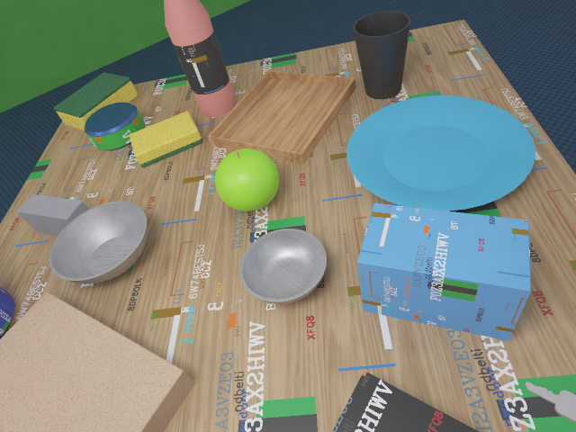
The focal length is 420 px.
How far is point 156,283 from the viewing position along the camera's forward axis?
0.445m

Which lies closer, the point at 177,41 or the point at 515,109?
the point at 515,109

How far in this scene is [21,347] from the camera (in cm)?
38.7

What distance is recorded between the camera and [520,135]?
46.2 cm

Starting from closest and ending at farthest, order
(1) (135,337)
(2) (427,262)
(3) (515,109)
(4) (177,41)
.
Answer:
(2) (427,262), (1) (135,337), (3) (515,109), (4) (177,41)

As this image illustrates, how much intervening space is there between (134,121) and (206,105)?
0.111m

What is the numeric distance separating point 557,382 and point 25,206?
0.578 metres

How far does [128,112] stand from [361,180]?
1.271ft

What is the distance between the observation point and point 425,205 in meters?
0.422

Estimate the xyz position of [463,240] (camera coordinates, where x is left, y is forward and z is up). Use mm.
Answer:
(-132, 314, -19)

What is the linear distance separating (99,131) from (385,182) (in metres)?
0.423

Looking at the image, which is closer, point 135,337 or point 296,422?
point 296,422

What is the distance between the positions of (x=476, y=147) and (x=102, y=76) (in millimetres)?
626

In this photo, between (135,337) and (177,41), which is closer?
(135,337)

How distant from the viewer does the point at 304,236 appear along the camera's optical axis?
41.7cm

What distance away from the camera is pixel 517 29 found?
228.2 centimetres

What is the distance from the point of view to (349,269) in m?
0.409

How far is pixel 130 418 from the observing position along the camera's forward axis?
322mm

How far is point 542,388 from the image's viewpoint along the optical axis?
0.305 meters

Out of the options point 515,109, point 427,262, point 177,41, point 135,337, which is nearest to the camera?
point 427,262

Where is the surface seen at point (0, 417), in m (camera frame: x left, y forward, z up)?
(0.238, 0.344, -0.167)

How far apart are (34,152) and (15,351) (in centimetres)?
241.2

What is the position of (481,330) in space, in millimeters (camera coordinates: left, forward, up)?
(-156, 336, -93)
